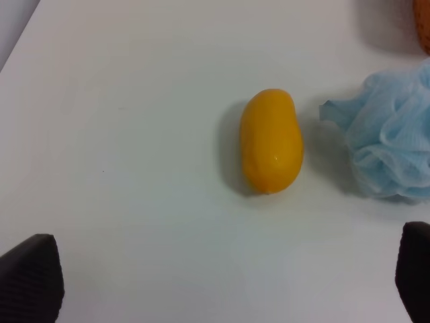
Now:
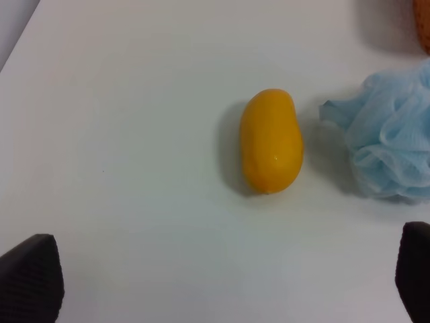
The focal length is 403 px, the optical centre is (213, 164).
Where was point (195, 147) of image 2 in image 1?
[213, 259]
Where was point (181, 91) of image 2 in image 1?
[189, 201]
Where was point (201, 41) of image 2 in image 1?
[200, 145]
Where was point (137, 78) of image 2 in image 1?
[144, 195]
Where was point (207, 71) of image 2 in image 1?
[211, 175]
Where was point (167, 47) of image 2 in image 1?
[168, 157]
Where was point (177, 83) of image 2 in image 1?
[183, 193]
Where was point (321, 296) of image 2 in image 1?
out of view
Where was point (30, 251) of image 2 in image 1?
on the gripper
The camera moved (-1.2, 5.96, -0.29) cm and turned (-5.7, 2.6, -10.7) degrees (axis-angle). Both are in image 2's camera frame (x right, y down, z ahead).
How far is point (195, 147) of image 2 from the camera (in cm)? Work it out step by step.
Same point in image 1: (213, 259)
Lens distortion: small
Corrected for the turn = (213, 259) rotated by (5.7, -2.6, 10.7) degrees = (181, 215)
Parallax in y = 215 - 147 = 68 px
Pixels from centre = 215 - 164 = 51 px
Depth = (focal length * move down - pixels from centre * move ahead) / parallax = (403 * 5.96 - 51 * (-0.29)) / 68 = (2401.88 - (-14.79)) / 68 = 2416.67 / 68 = 35.5 cm
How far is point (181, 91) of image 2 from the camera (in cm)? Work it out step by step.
Same point in image 1: (189, 201)
Lens distortion: small
Corrected for the turn = (189, 201) rotated by (5.7, -2.6, 10.7) degrees = (168, 154)
Parallax in y = 154 - 91 = 63 px
Pixels from centre = 154 - 164 = -10 px
Depth = (focal length * move down - pixels from centre * move ahead) / parallax = (403 * 5.96 - (-10) * (-0.29)) / 63 = (2401.88 - 2.9) / 63 = 2398.98 / 63 = 38.1 cm
